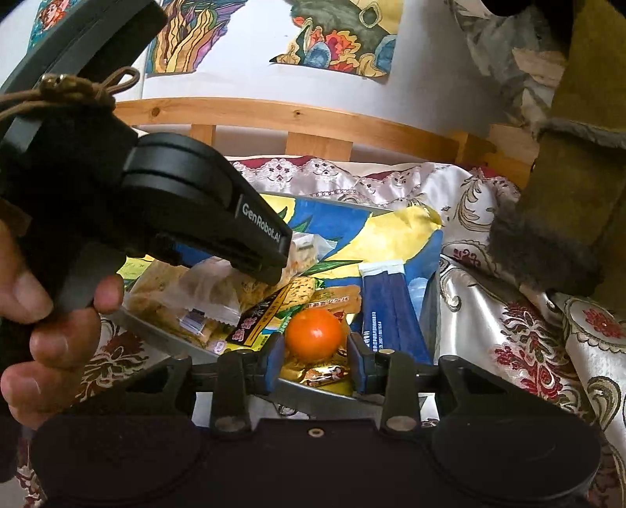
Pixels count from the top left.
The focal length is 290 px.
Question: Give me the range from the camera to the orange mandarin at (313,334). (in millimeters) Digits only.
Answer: 143

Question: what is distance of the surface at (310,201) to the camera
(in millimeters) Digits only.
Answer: 371

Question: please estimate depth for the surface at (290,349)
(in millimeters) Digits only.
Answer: 147

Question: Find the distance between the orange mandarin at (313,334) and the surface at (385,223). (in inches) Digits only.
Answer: 9

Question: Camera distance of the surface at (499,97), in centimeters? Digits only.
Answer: 38

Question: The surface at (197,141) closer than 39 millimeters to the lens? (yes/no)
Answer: No.

